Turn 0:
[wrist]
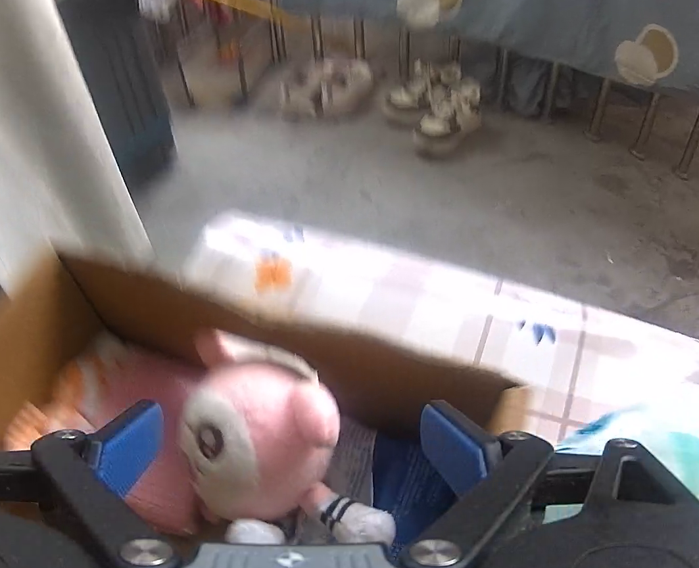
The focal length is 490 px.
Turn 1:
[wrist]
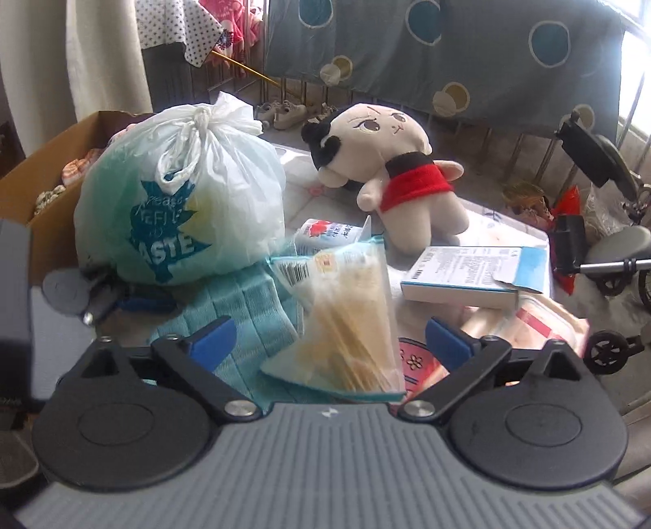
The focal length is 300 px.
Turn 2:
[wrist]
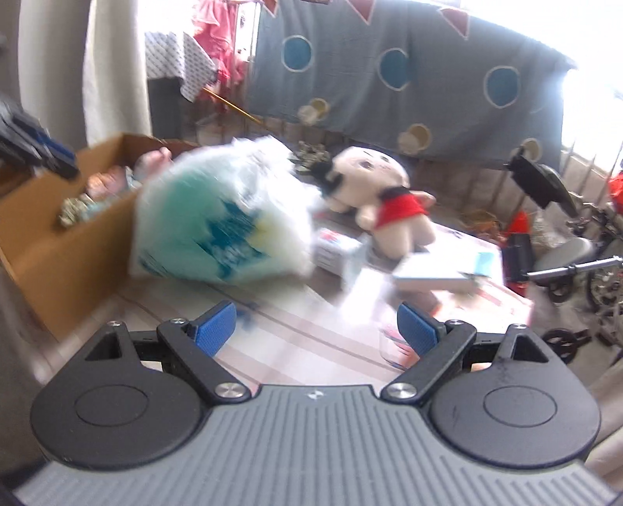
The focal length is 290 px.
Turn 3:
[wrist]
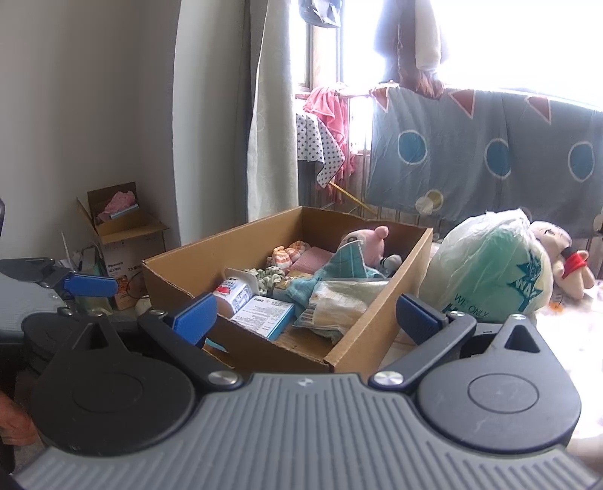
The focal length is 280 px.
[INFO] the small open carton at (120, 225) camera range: 35.2 inches
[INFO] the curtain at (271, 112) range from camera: 37.8 inches
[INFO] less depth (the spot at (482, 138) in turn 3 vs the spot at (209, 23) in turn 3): the spot at (209, 23) in turn 3
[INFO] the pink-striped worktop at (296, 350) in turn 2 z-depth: 12.2 inches
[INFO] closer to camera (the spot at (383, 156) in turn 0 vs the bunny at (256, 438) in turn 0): the bunny at (256, 438) in turn 0
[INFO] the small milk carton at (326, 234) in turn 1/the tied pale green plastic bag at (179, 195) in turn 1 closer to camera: the tied pale green plastic bag
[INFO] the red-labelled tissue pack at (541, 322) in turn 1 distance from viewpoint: 8.4 inches
